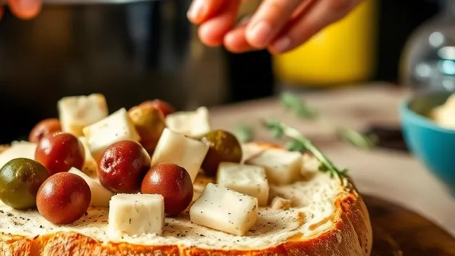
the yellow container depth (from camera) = 125.8 centimetres
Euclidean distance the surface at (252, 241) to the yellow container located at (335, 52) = 66.1 centimetres
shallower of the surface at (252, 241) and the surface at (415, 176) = The surface at (252, 241)
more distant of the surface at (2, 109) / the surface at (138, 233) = The surface at (2, 109)
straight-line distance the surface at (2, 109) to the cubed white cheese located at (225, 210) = 21.1 centimetres
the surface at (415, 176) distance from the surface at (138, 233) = 25.7 centimetres
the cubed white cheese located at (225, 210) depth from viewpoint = 62.2 centimetres
